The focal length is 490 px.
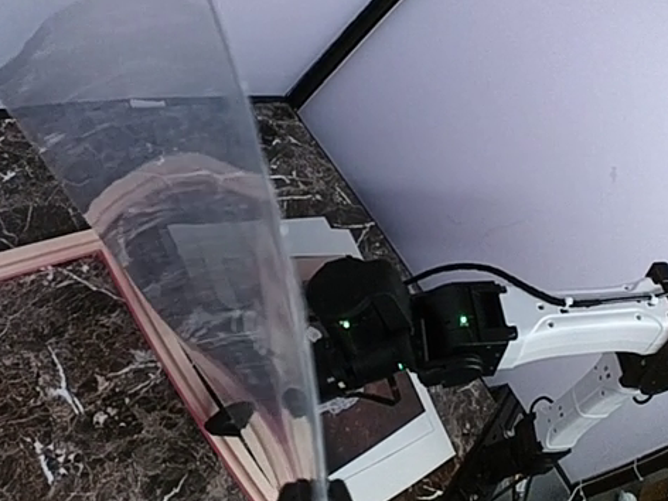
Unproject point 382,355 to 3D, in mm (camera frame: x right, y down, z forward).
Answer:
(41, 88, 398)

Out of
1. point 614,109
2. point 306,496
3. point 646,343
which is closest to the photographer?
point 306,496

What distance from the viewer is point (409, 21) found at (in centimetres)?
83.9

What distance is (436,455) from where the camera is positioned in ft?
2.144

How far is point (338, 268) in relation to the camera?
0.386m

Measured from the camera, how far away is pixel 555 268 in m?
0.792

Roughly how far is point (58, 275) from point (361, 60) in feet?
2.327

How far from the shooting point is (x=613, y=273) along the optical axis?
29.00 inches

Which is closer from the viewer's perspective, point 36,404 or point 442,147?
point 36,404

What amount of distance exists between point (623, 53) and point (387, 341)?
0.632m

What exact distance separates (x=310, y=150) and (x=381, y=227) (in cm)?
21.0

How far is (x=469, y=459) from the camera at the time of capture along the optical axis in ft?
2.286

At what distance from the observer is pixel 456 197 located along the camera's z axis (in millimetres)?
870

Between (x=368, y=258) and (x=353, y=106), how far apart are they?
0.328 metres

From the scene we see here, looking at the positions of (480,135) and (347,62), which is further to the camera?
(347,62)

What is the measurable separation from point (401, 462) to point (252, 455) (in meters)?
0.229

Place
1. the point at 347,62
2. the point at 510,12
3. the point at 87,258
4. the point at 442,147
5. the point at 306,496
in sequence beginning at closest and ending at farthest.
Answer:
the point at 306,496
the point at 87,258
the point at 510,12
the point at 442,147
the point at 347,62

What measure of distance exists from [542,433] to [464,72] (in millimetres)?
608

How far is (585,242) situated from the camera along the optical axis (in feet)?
2.480

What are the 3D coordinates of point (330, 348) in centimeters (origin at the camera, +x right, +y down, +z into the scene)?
(-0.3, 8.3, 40.8)

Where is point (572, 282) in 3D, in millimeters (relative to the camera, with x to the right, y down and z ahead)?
(417, 56, 780)

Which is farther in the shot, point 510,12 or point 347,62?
point 347,62

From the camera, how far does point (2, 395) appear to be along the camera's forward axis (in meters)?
0.338
